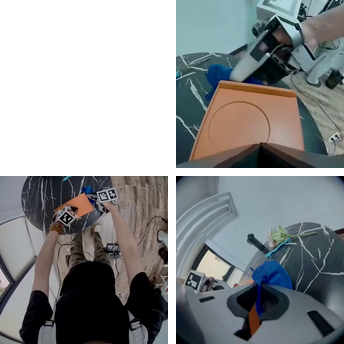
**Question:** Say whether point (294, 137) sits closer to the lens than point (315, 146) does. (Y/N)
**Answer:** Y

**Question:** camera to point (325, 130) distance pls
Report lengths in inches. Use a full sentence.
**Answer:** Seen from the camera, point (325, 130) lies at a depth of 36.8 inches.

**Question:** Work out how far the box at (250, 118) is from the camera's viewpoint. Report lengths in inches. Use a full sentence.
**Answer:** The box at (250, 118) is at a depth of 5.4 inches.

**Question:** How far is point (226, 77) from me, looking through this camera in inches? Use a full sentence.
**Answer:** The distance between the camera and point (226, 77) comes out to 6.1 inches.

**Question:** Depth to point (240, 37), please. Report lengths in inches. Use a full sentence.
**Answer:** The z-distance from the camera to point (240, 37) is 65.6 inches.

